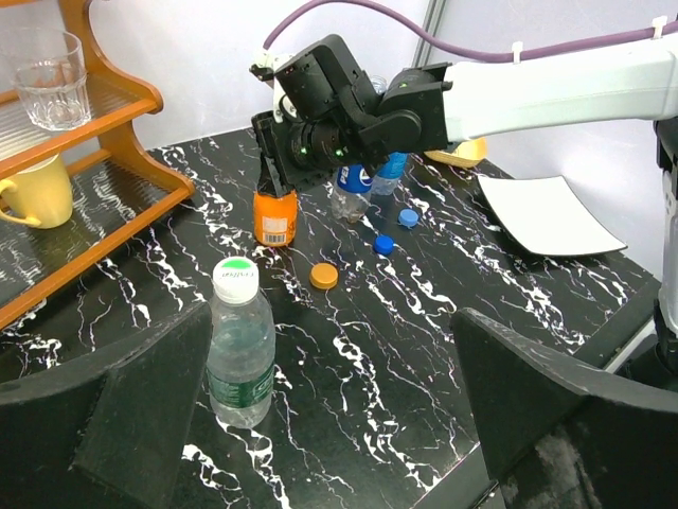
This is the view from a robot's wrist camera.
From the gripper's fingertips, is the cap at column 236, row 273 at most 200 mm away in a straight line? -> yes
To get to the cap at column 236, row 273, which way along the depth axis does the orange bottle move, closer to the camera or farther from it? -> closer
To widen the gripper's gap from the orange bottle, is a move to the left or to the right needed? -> right
